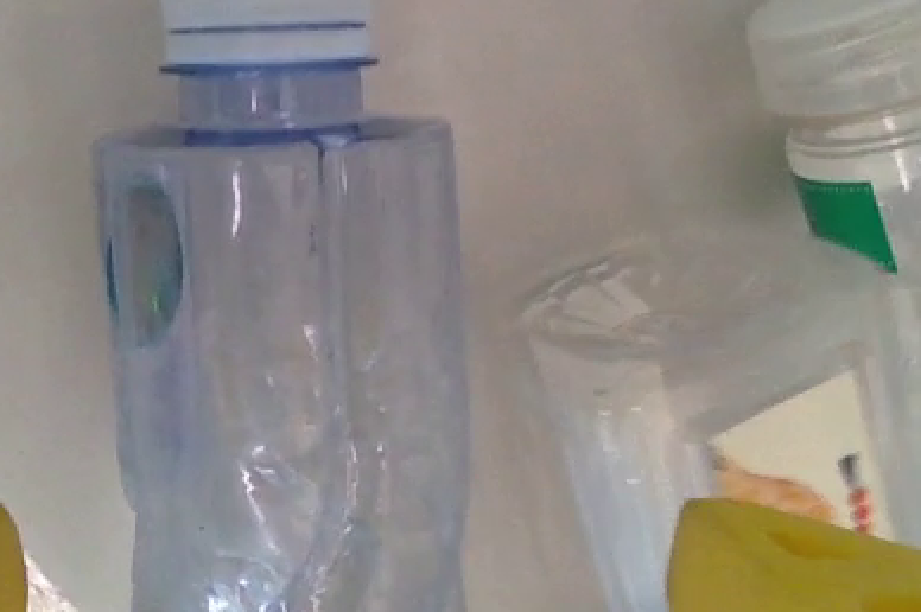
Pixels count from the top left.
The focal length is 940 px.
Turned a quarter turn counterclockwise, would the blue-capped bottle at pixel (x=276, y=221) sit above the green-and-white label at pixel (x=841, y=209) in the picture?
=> No
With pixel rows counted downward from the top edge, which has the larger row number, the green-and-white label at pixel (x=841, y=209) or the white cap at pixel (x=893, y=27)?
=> The green-and-white label
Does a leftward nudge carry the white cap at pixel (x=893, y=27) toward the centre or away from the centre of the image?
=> Toward the centre
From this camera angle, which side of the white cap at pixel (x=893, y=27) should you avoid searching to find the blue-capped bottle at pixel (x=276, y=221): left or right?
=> Right
